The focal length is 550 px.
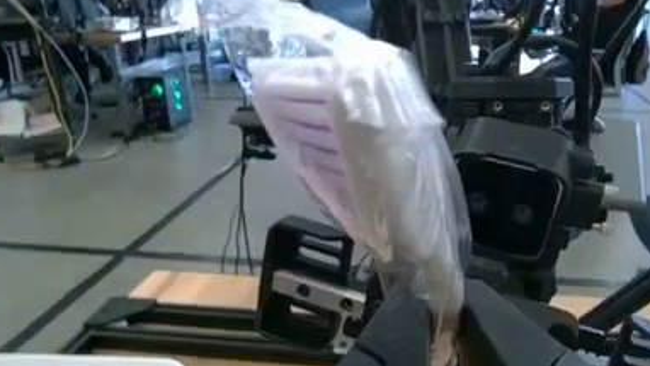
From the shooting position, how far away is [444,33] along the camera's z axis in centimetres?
40.1

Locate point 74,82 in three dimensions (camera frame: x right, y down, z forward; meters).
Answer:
(-1.936, -0.779, 4.586)

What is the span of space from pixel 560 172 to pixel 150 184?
147.50 inches

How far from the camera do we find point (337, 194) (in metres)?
0.101

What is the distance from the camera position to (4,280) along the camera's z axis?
104.01 inches

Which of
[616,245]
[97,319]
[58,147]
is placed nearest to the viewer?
[97,319]

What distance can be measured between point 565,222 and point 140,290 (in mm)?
666

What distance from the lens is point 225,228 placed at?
302.5 centimetres

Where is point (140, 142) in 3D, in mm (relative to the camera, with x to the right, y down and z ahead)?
(-1466, -325, 4666)

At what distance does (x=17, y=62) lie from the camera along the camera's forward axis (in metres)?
4.380

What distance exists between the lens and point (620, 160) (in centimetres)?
98.3

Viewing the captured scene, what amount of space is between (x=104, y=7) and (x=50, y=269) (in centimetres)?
281.2

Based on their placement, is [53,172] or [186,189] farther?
[53,172]

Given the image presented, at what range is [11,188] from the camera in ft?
12.388

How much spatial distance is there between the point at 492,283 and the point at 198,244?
2.779 m

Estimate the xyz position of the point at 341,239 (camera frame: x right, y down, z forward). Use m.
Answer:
(0.007, 0.024, 0.232)

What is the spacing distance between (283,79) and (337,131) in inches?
0.63

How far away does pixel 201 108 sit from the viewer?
5537 millimetres

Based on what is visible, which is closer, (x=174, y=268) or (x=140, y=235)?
(x=174, y=268)

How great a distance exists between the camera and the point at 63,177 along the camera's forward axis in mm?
3921

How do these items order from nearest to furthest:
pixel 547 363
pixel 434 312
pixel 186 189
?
1. pixel 547 363
2. pixel 434 312
3. pixel 186 189

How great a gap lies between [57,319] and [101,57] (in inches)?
115.28

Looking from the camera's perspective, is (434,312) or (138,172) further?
(138,172)
